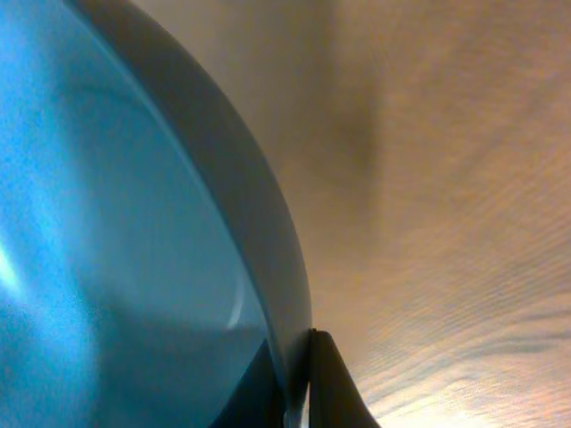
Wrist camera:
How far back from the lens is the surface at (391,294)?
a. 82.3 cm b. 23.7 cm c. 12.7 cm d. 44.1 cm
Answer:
b
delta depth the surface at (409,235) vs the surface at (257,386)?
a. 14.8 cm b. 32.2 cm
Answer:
a
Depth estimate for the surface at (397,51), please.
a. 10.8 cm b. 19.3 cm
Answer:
b
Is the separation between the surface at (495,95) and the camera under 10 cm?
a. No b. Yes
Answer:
a
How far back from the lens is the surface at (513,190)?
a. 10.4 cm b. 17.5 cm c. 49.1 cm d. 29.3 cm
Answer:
b
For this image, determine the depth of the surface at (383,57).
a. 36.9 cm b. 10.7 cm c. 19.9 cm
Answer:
c
